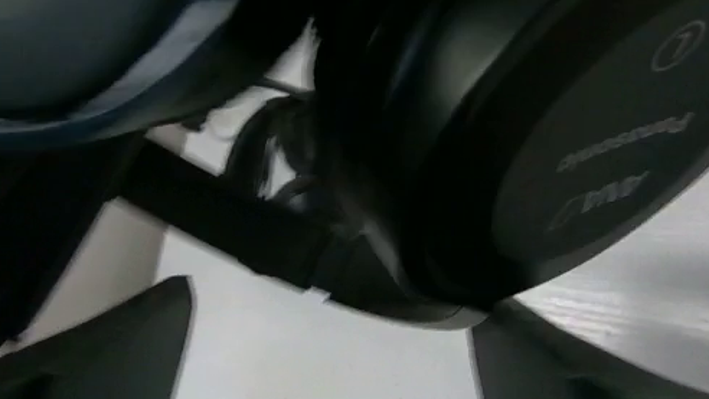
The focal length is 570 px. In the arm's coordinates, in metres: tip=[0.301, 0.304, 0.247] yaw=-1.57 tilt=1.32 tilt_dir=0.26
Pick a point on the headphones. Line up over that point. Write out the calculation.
Headphones: pixel (545, 51)
Going straight down, the gripper lands at: (381, 304)
Offset right in the picture: about 0.083 m
Offset up in the picture: about 0.014 m
Picture right, in the arm's axes = (cos(yaw), sin(yaw)) = (cos(-1.57), sin(-1.57)) = (0.001, -1.000)
Picture up, in the arm's axes = (-sin(yaw), cos(yaw)) = (1.000, 0.001)
Move = offset right * picture right + offset up * picture up = 0.083 * (0.001, -1.000) + 0.014 * (1.000, 0.001) = (0.014, -0.083) m
New position = tip + move = (0.301, 0.304) + (0.014, -0.083) = (0.315, 0.221) m
Distance to move = sqrt(0.014^2 + (-0.083)^2) = 0.084 m
Lined up to begin with (within 0.02 m)? 0.084 >= 0.02, so no
